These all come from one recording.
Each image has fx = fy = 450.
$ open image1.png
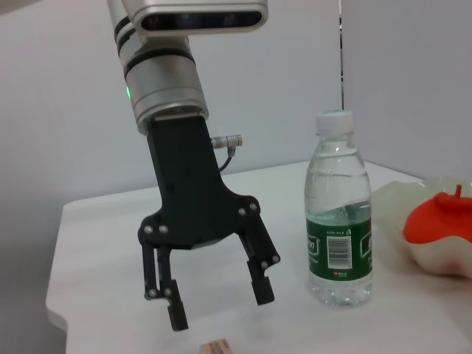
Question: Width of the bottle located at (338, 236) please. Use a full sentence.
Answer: Edge to edge, the bottle located at (338, 236) spans 2.3 in.

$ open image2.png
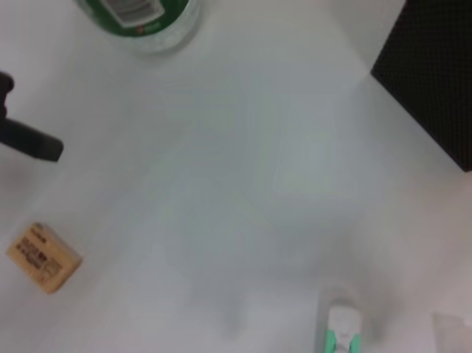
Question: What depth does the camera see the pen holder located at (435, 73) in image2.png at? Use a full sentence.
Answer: Relative to the camera, the pen holder located at (435, 73) in image2.png sits at a depth of 7.1 in.

